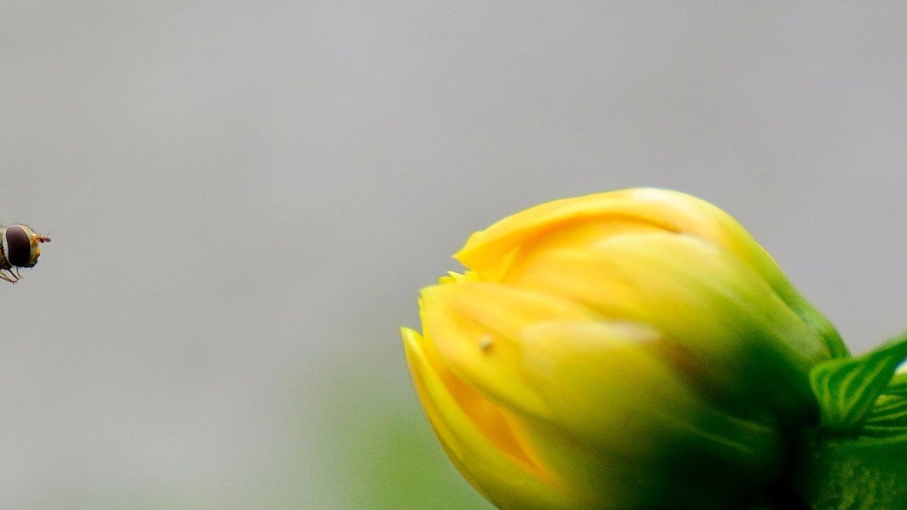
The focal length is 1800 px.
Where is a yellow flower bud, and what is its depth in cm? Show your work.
Position in the image: (620, 371)
Opposite edges: (403, 330), (813, 411)
Apparent size = √((813 - 403)² + (411 - 330)²) = 418 px
Actual size ≈ 2.4 cm
Distance = focal length · actual size / apparent size = 1800 · 2.4 / 418 = 10.3 cm
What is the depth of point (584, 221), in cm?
10.4
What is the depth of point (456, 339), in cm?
10.3
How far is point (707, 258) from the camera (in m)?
0.102
